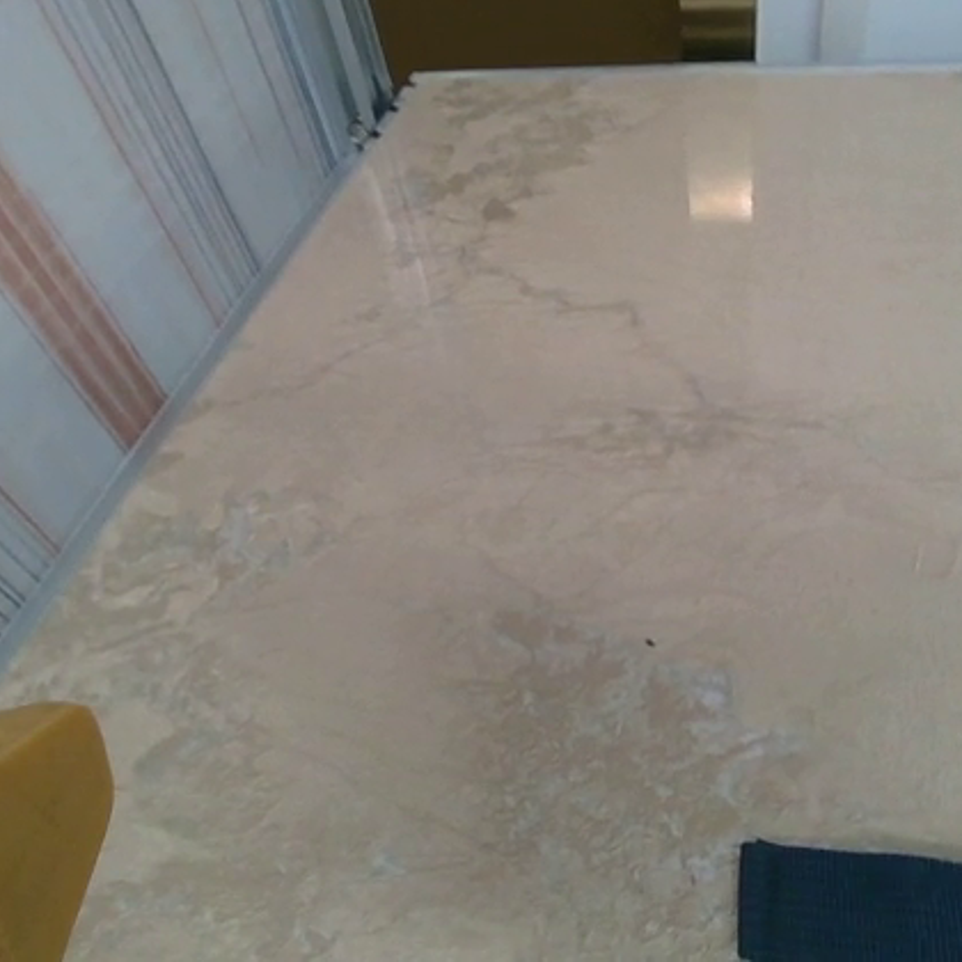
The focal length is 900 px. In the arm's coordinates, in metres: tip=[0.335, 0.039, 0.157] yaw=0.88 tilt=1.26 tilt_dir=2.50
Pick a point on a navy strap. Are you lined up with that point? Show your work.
Navy strap: pixel (880, 908)
Spot straight below the gripper: below the image
Error right in the image ≈ 0.057 m
Error up in the image ≈ 0.021 m
Image right, in the arm's axes = (cos(yaw), sin(yaw)) = (cos(0.88), sin(0.88)) = (0.637, 0.771)
Image up, in the arm's axes = (-sin(yaw), cos(yaw)) = (-0.771, 0.637)
Move = error right * image right + error up * image up = 0.057 * (0.637, 0.771) + 0.021 * (-0.771, 0.637) = (0.020, 0.057) m
New position = tip + move = (0.335, 0.039) + (0.020, 0.057) = (0.355, 0.096) m
Length of the move = sqrt(0.020^2 + 0.057^2) = 0.060 m
Lined up (within 0.02 m)? 0.060 >= 0.02, so no
